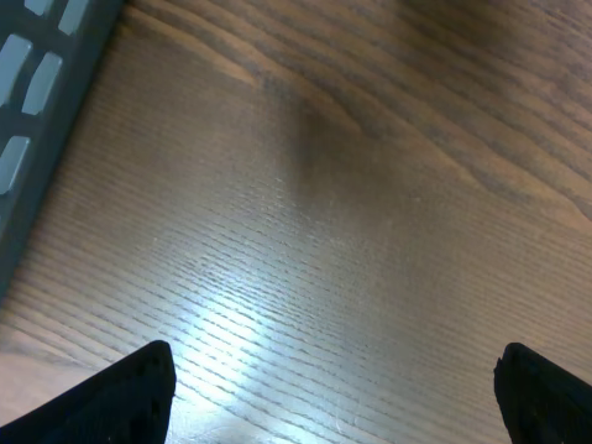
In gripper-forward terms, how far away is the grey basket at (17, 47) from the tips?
about 8 cm

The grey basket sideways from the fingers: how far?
11 cm to the left

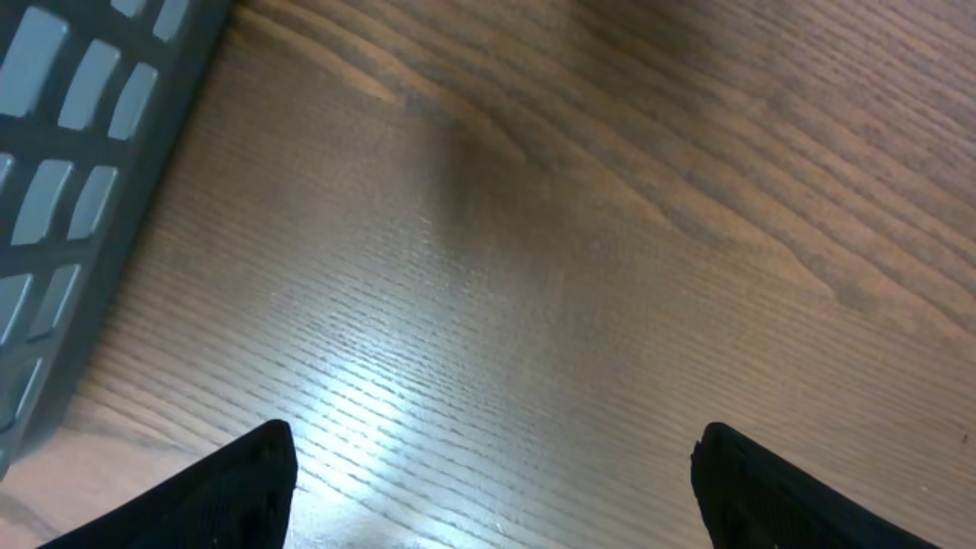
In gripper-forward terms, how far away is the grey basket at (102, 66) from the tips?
about 8 cm

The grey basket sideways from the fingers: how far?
11 cm to the left

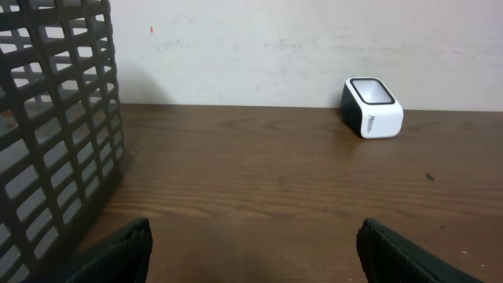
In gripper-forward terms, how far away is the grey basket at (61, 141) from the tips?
about 13 cm

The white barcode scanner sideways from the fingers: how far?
22 cm to the right

